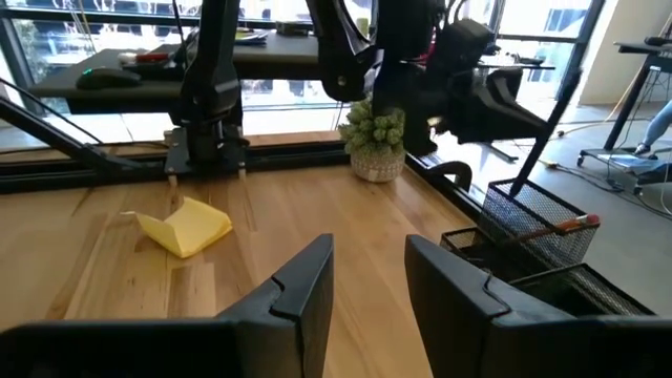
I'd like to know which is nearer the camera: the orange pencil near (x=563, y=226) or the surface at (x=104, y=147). The orange pencil near (x=563, y=226)
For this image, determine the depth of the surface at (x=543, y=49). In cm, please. 394.9 cm
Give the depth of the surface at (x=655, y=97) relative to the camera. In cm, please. 331.0 cm
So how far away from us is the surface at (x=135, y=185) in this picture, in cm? 52.5 cm
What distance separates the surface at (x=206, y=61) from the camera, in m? 0.465 m
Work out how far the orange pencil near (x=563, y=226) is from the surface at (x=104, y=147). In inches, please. 28.5 in
